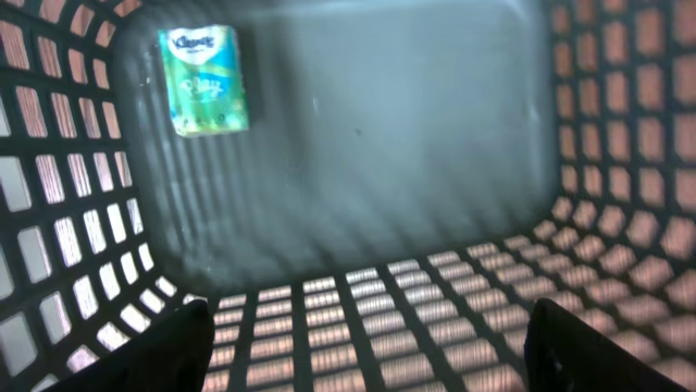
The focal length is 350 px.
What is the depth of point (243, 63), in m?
0.281
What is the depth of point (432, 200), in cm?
31.9
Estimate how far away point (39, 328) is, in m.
0.167
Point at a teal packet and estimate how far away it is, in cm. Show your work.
Position in the image: (207, 97)
Edges: (196, 29), (211, 134)
Size in pixels = sqrt((211 - 196)^2 + (134 - 29)^2) = 106 px
True size ≈ 7.5 cm
Distance = focal length * true size / size in pixels = 350 * 7.5 / 106 = 24.8 cm
